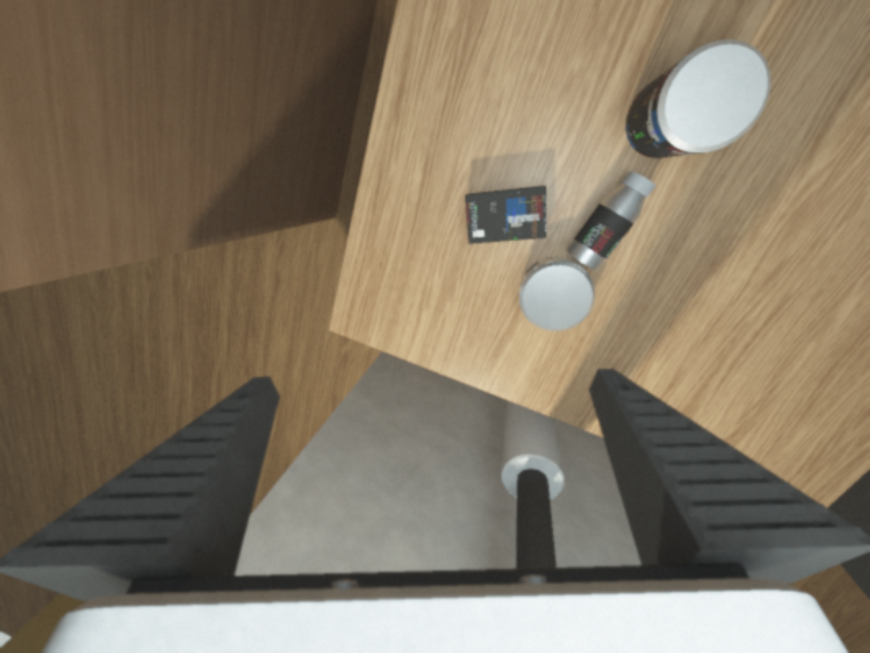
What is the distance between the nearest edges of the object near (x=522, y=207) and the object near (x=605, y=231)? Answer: 2.6 cm.
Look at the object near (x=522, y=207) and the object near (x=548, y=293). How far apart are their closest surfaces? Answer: 2.6 cm.
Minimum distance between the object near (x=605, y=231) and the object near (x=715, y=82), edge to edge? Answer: 2.0 cm.
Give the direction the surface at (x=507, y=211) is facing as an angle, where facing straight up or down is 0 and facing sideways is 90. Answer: 0°.
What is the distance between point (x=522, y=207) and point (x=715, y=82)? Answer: 18.3 cm.
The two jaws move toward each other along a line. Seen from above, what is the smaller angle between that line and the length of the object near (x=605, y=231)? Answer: 60°.
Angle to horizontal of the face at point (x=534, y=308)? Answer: 0°.
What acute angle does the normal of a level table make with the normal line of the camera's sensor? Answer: 25°.
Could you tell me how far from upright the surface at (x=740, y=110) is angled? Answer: 90°.
